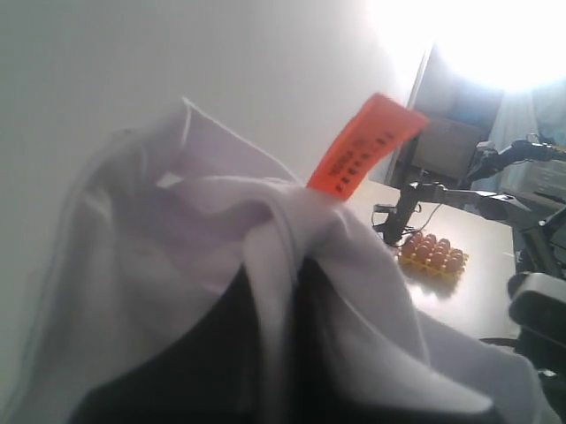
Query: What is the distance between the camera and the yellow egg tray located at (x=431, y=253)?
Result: Estimated at 1.463 metres.
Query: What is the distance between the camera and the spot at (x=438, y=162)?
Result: Estimated at 4.172 metres.
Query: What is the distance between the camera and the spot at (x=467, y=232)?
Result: Estimated at 1.797 metres.
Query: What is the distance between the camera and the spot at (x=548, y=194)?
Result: Estimated at 2.918 metres.
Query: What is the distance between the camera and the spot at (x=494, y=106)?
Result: Estimated at 3.830 metres.
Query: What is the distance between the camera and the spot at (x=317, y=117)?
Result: Estimated at 1.216 metres.
